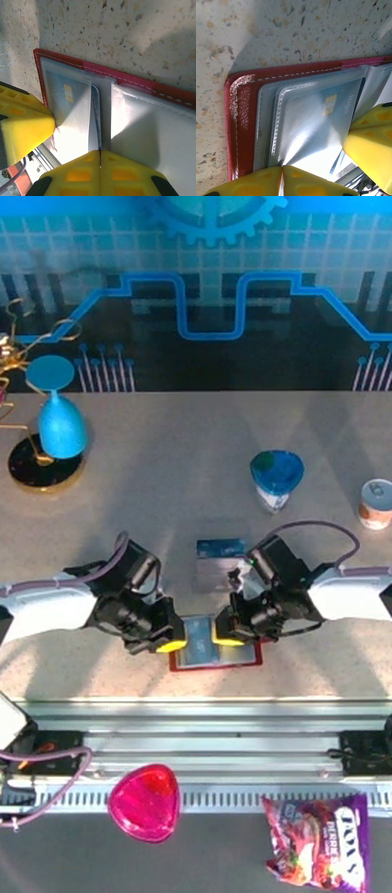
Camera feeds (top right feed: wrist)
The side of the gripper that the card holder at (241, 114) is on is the left.
